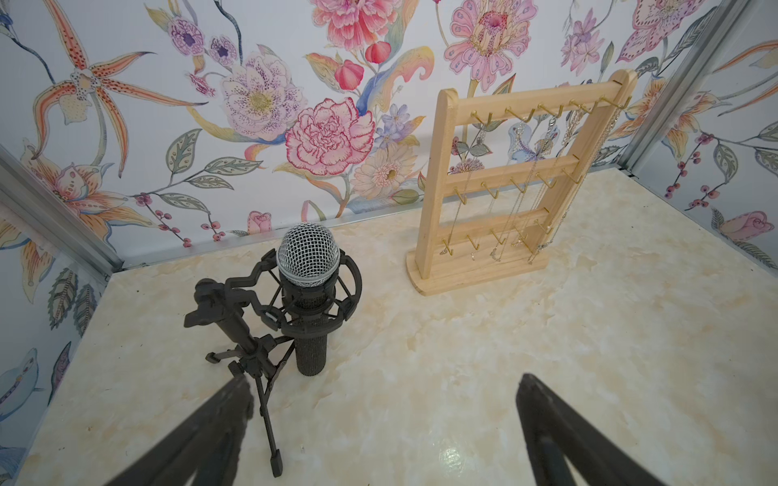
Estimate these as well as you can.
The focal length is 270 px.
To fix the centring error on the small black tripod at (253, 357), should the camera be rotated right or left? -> Left
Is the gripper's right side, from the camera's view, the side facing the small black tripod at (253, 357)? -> No
